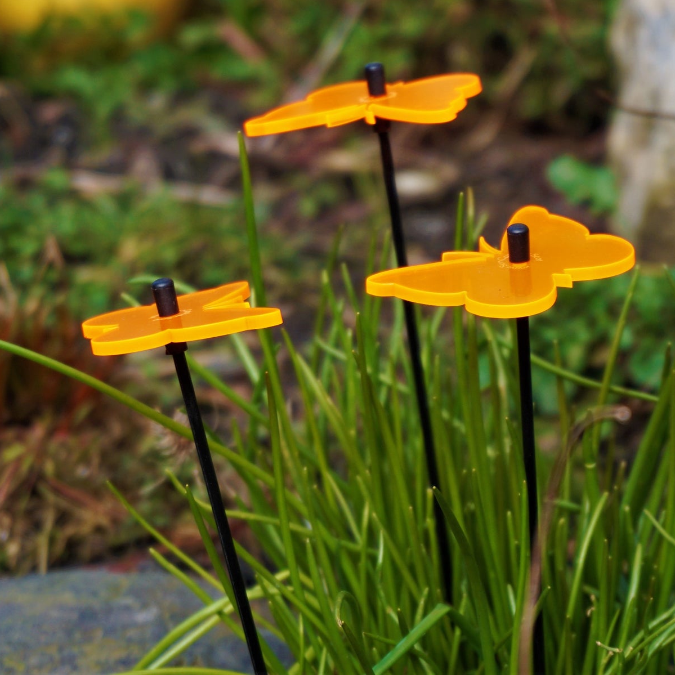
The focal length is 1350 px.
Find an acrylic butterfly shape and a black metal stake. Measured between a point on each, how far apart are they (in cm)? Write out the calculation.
Acrylic butterfly shape: pixel (504, 277), depth ≈ 36.3 cm
Black metal stake: pixel (410, 327), depth ≈ 43.5 cm
Offset across the image ≈ 2.9 cm
Depth offset = 43.5 - 36.3 = 7.2 cm
Straight-line distance = √(offset across the image² + depth offset²) = √(2.9² + 7.2²) = 7.8 cm
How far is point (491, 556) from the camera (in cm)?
43.4
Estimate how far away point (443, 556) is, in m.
0.453
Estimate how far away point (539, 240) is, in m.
0.383
